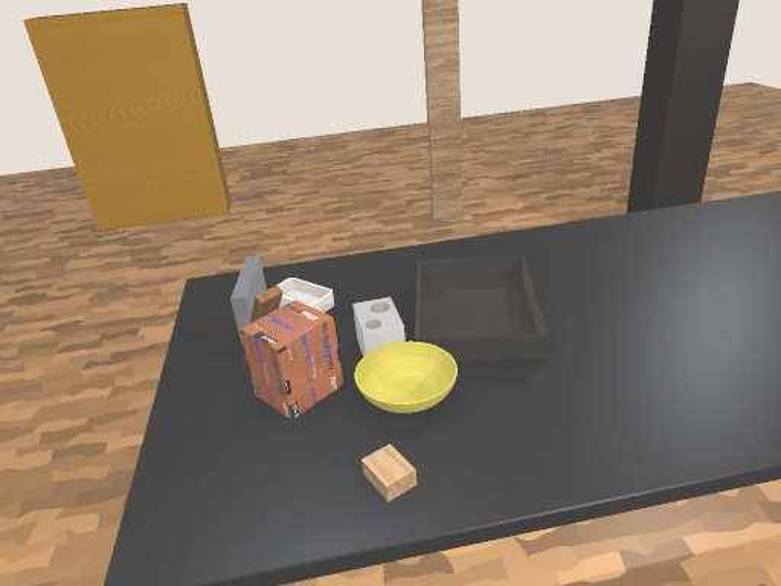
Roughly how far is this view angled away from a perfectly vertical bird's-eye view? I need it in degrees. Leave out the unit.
61
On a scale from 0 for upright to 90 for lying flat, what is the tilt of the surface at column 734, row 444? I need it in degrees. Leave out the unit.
90
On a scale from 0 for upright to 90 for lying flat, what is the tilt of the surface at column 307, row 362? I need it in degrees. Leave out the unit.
0
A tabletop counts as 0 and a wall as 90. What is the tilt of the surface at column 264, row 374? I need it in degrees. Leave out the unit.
90
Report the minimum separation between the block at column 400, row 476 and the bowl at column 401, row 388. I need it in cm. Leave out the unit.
6
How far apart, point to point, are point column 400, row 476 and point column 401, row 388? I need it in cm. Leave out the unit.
20
